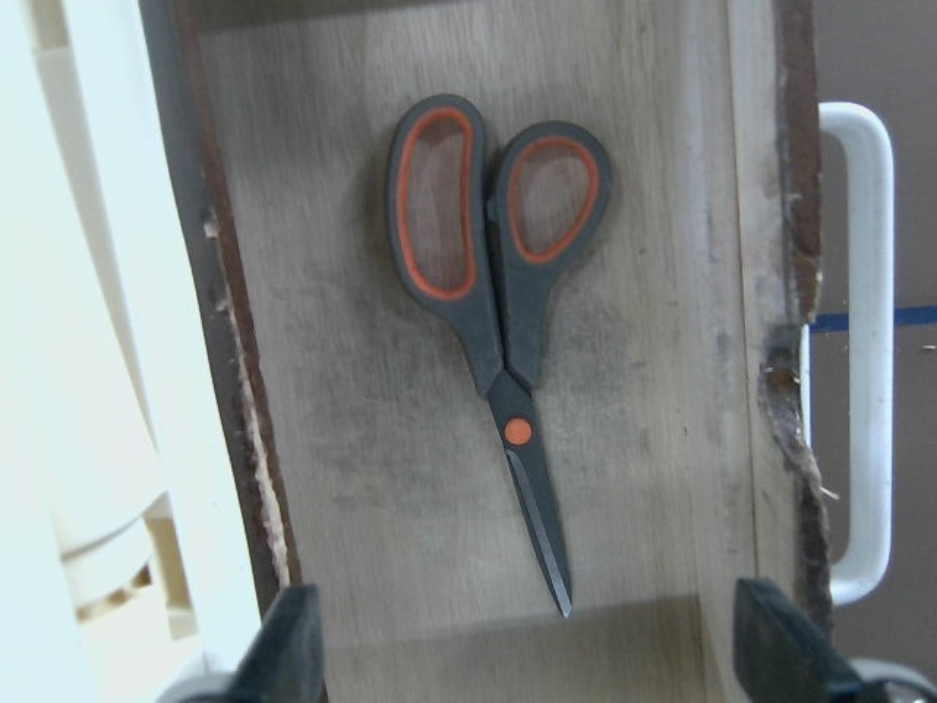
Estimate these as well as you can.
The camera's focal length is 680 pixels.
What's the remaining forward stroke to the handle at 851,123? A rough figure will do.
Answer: approx. 2 inches
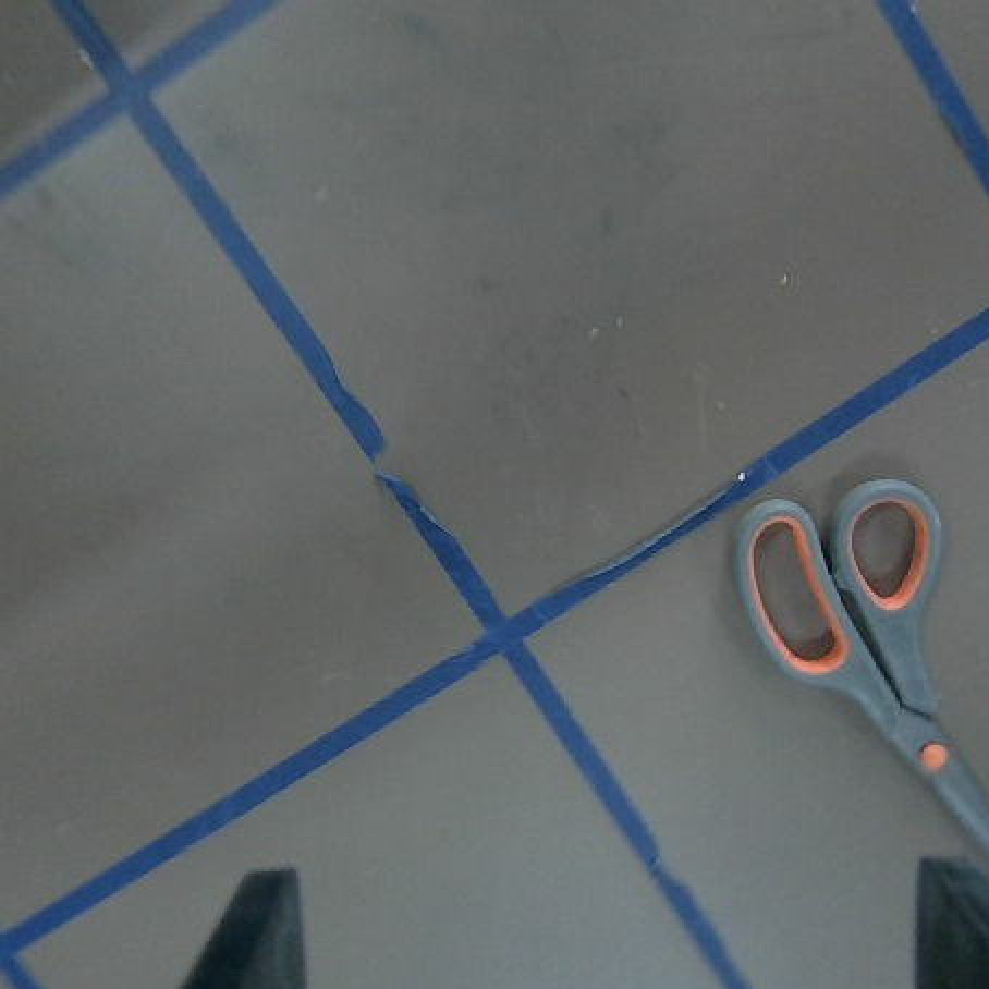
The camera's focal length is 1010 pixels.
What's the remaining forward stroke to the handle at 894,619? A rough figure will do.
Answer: approx. 9 inches
